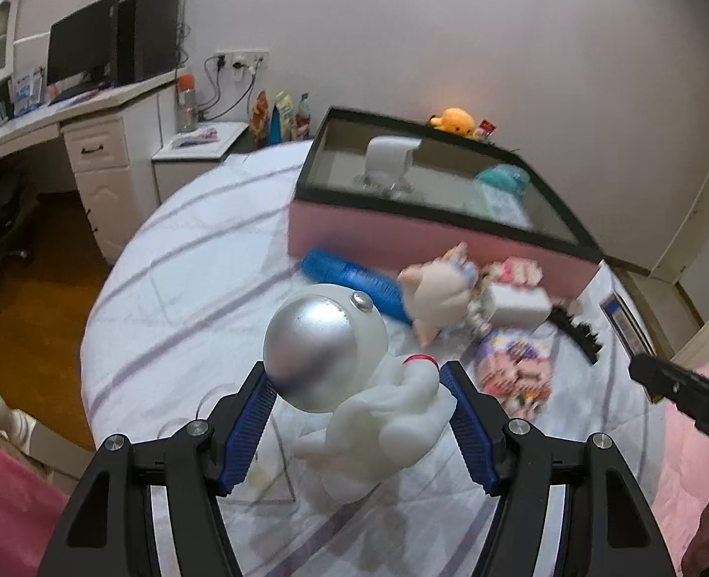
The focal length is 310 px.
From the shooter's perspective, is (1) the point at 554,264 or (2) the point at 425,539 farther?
(1) the point at 554,264

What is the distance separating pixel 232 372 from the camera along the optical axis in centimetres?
14.8

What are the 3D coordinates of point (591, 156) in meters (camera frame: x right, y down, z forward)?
(1.368, -0.759, 1.249)

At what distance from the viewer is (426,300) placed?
0.544 ft

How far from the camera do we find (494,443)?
0.068 meters

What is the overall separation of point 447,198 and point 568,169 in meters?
1.608

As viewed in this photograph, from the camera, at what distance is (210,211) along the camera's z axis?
23.8 cm

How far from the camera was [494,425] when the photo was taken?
0.250 feet

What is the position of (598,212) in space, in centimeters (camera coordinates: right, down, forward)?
(163.2, -50.8, 152.1)

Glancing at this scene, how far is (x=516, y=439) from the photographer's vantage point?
6.7 cm

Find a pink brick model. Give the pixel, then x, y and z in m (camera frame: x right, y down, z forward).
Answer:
(516, 367), at (0.095, 0.046, 0.157)

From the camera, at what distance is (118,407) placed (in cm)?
11.6

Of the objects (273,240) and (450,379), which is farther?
(273,240)

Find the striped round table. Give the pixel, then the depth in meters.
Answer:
(189, 278), 0.185 meters

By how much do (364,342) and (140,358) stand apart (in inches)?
5.24

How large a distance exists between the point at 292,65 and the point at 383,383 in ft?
4.384

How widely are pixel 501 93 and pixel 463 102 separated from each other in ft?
0.661

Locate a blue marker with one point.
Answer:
(357, 283)

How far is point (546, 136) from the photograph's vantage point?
3.973 feet

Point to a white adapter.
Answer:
(516, 303)
